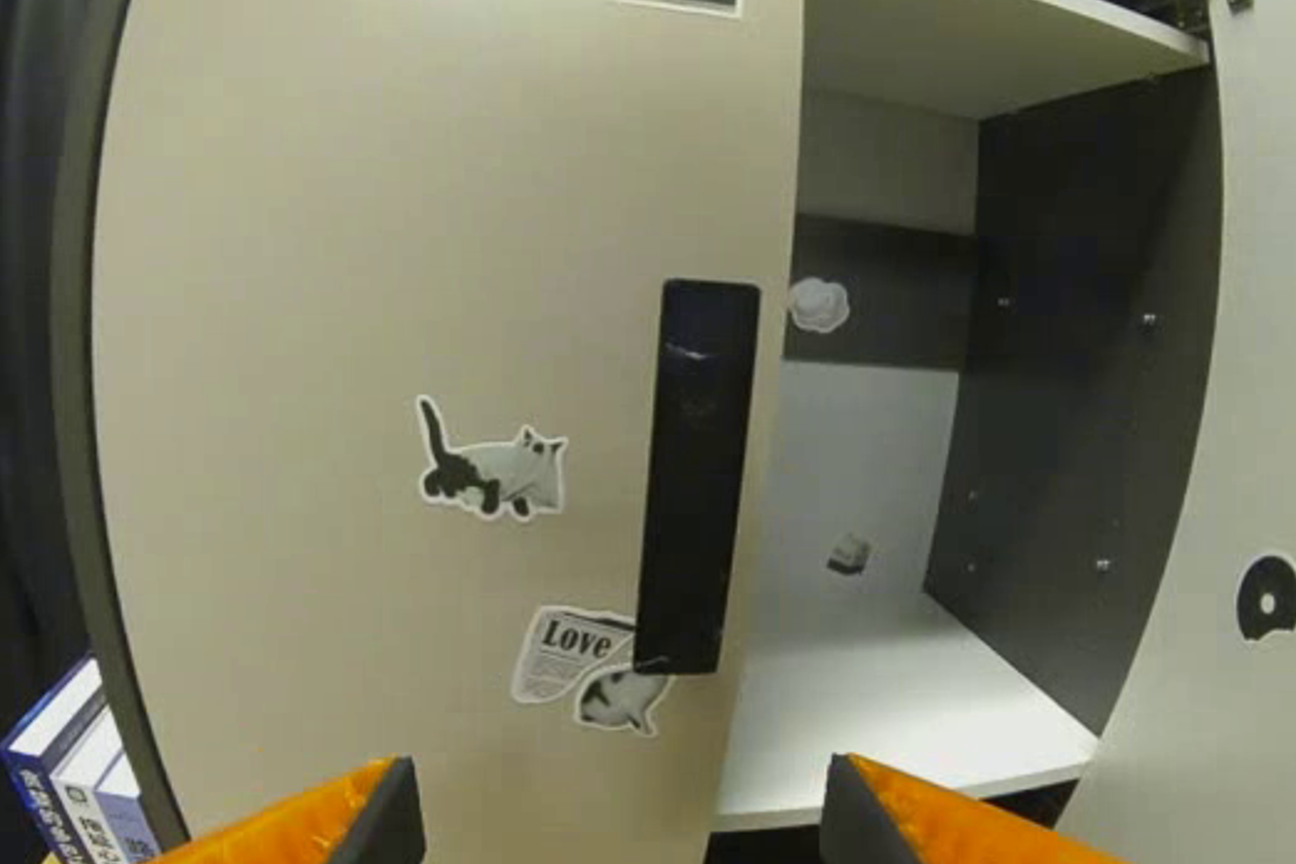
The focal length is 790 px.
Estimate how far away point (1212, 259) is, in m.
0.307
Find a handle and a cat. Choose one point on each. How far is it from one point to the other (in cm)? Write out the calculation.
Handle: at (713, 311), depth ≈ 22.6 cm
Cat: at (505, 472), depth ≈ 26.4 cm
Offset across the image ≈ 8.6 cm
Depth offset = 26.4 - 22.6 = 3.8 cm
Total distance = sqrt(offset across the image^2 + depth offset^2) = sqrt(8.6^2 + 3.8^2) = 9.4 cm
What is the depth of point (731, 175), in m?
0.250
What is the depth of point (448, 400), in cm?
25.6
